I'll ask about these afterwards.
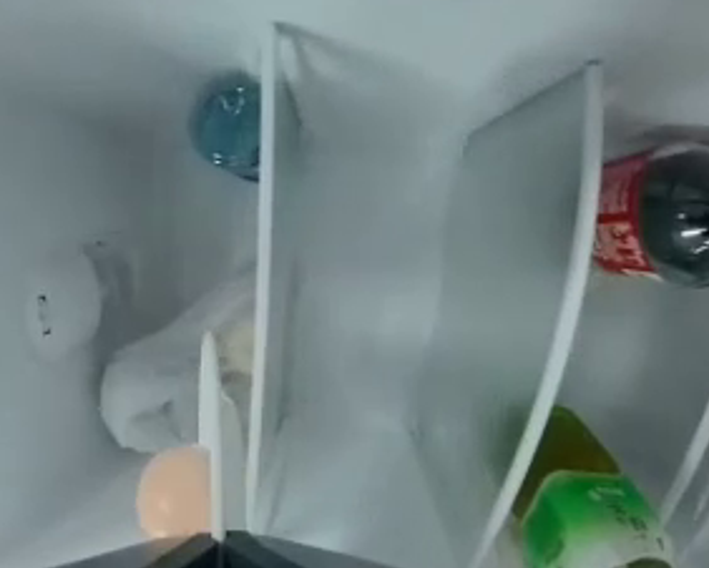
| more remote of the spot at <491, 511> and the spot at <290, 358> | the spot at <290, 358> |
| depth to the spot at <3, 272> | 22 cm |
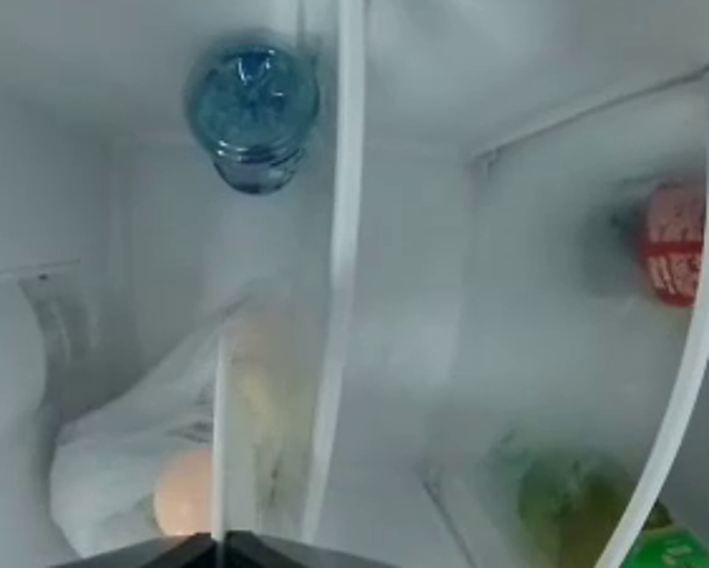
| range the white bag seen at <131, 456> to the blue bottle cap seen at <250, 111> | 25 cm |
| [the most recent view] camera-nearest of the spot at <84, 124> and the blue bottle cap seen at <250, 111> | the blue bottle cap seen at <250, 111> |
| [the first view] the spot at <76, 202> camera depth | 31 cm |
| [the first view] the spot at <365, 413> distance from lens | 56 cm |
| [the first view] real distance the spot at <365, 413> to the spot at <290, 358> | 14 cm |
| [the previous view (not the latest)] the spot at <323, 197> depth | 51 cm |
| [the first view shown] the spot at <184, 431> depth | 36 cm |
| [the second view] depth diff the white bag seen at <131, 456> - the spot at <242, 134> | 4 cm |
